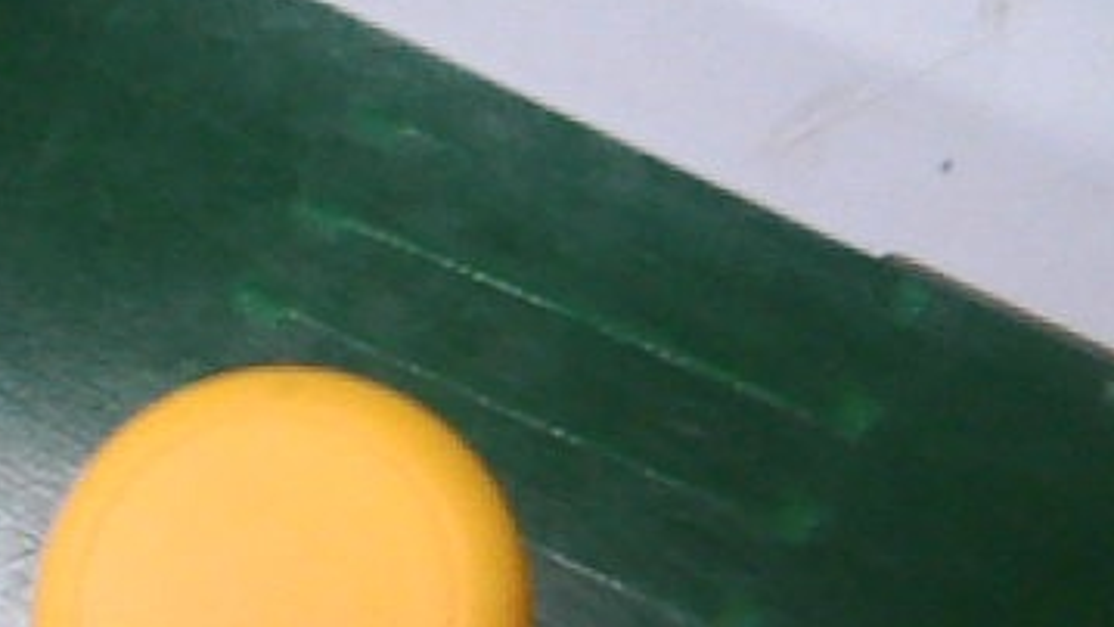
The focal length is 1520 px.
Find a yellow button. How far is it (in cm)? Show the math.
Location: (290, 600)
Opposite edges: (35, 619), (529, 619)
Span in the image = 529 - 35 = 494 px
Physical span ≈ 4.0 cm
Distance = focal length × physical span / span in the image = 1520 × 4.0 / 494 = 12.3 cm
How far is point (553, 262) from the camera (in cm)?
19.7
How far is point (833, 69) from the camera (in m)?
0.279
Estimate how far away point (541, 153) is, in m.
0.202
